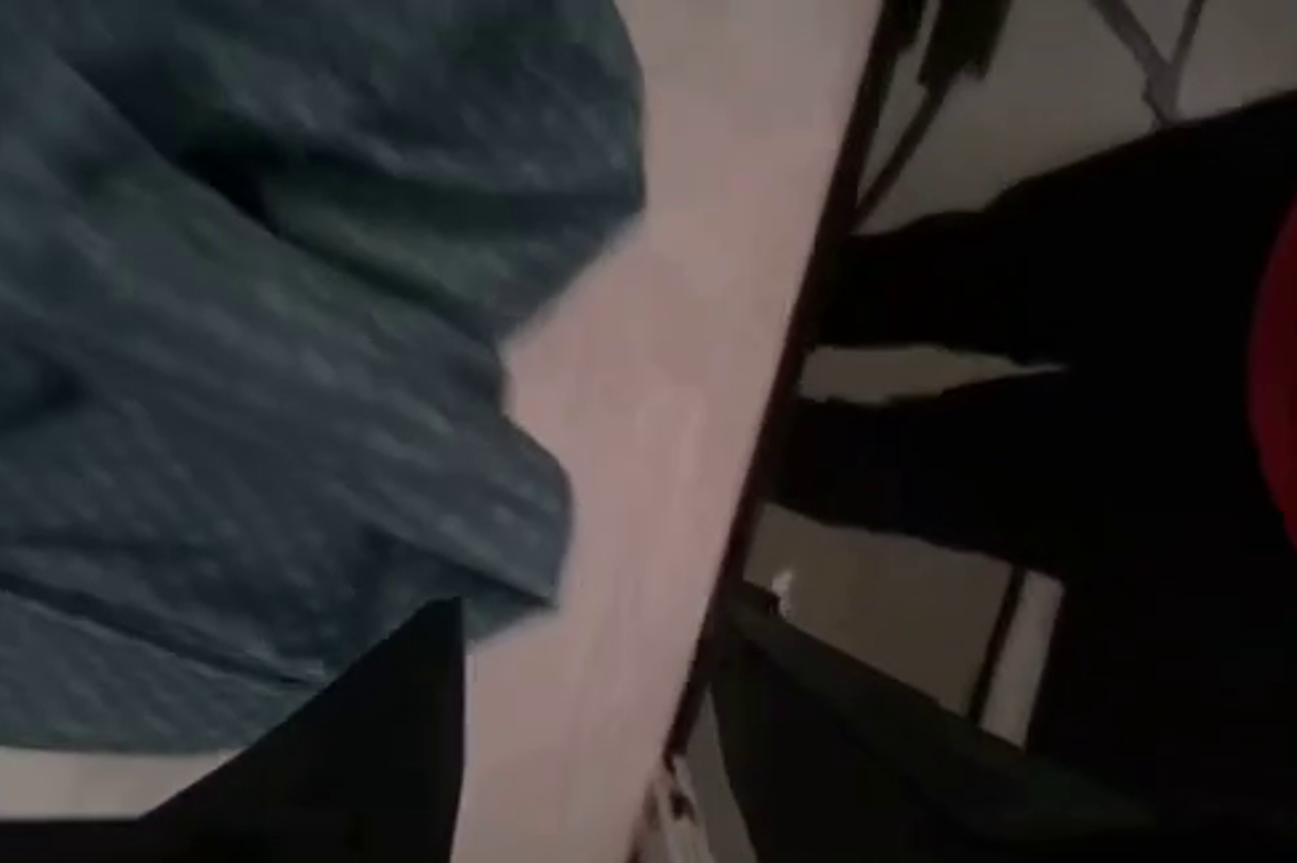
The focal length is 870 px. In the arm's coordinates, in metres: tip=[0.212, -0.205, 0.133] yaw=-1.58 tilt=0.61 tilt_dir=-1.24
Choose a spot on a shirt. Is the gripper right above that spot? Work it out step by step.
Shirt: pixel (91, 350)
Spot straight below the gripper: (283, 498)
Gap right in the image ≈ -0.041 m
Gap up in the image ≈ 0.037 m
Image right, in the arm's axes = (cos(yaw), sin(yaw)) = (cos(-1.58), sin(-1.58)) = (-0.009, -1.000)
Image up, in the arm's axes = (-sin(yaw), cos(yaw)) = (1.000, -0.009)
Move = gap right * image right + gap up * image up = -0.041 * (-0.009, -1.000) + 0.037 * (1.000, -0.009) = (0.037, 0.041) m
New position = tip + move = (0.212, -0.205) + (0.037, 0.041) = (0.249, -0.164) m
Distance to move = sqrt(0.037^2 + 0.041^2) = 0.055 m
Lined up (within 0.02 m)? 0.055 >= 0.02, so no
